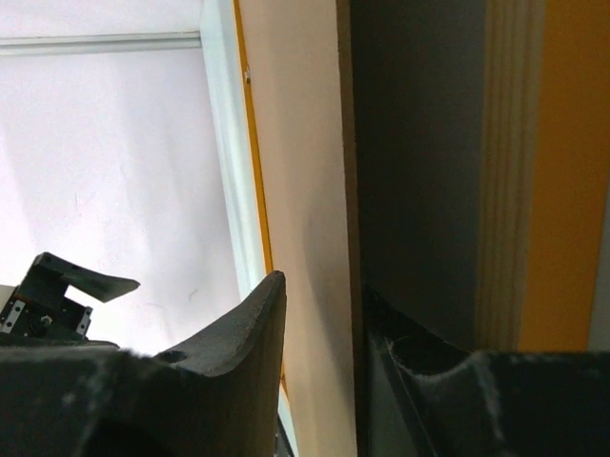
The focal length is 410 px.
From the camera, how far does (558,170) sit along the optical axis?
0.068 meters

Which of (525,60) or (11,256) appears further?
(11,256)

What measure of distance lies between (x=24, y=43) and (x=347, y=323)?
1050 mm

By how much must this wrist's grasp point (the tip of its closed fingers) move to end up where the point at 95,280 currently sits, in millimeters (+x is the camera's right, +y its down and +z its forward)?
(-272, 49, 382)

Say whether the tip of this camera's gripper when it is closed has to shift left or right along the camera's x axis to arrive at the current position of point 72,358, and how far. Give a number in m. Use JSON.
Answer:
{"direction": "left", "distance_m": 0.024}

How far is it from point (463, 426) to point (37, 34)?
1.073 metres

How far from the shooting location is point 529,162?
0.068m

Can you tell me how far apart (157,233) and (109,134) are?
254 millimetres

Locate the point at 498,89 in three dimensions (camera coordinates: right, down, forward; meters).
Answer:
(0.035, -0.025, 0.072)

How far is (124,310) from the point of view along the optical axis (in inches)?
40.52

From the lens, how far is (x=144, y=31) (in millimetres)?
907

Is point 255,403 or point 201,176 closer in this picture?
point 255,403

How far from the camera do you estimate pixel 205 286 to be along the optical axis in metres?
1.070

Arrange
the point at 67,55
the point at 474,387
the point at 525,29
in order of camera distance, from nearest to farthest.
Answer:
the point at 474,387 < the point at 525,29 < the point at 67,55

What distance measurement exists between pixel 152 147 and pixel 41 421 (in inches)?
40.55

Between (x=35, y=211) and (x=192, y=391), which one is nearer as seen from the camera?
(x=192, y=391)

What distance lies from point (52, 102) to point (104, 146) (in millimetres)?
135

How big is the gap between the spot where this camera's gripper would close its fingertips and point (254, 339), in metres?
0.067

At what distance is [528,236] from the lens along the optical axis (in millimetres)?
71

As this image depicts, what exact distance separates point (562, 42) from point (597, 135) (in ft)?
0.057

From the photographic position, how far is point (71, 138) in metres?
0.935

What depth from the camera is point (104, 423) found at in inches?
1.25

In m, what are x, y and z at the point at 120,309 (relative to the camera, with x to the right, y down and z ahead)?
(-0.458, 0.202, 1.027)

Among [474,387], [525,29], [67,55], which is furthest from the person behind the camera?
[67,55]

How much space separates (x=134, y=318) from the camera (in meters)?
1.039

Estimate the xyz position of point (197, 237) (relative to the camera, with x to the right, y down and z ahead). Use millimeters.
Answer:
(-270, 23, 1044)

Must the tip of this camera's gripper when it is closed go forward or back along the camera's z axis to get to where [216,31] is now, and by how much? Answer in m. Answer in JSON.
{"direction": "forward", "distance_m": 0.486}
